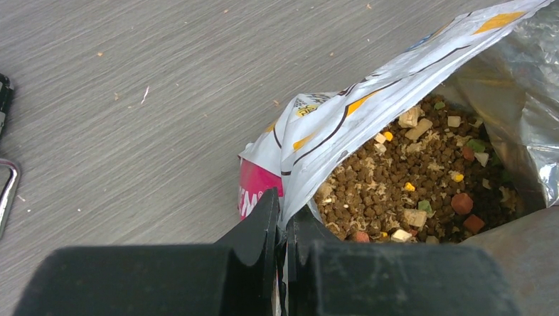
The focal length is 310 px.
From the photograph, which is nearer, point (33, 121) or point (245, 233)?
point (245, 233)

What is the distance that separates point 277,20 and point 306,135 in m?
0.342

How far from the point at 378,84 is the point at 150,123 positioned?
32.9 cm

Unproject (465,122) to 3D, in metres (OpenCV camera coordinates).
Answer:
(0.243, -0.046, 0.393)

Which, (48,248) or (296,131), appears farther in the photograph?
(48,248)

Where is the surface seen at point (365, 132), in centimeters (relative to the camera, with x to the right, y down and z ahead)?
(3.1, -0.9, 11.1)

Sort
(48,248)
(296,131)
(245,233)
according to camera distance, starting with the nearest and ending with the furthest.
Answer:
(245,233)
(296,131)
(48,248)

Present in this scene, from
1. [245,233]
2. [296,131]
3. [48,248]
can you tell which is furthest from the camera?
[48,248]

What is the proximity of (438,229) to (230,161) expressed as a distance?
0.904 feet

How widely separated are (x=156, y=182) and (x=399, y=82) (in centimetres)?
32.8

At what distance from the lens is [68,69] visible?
39.3 cm

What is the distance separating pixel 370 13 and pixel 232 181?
30.7 centimetres

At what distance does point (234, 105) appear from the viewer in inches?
15.80

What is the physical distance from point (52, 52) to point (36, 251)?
0.807ft

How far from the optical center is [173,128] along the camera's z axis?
1.283 feet

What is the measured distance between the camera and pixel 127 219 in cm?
37.0

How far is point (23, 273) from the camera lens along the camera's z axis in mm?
352

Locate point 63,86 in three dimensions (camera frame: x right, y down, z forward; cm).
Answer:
(-27.1, -9.0, 39.0)

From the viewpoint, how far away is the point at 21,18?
1.311 feet

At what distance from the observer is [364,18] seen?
43.5cm

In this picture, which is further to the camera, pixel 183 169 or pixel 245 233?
pixel 183 169

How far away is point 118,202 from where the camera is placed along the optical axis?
0.372 m

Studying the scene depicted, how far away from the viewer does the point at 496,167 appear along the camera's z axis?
1.264 ft
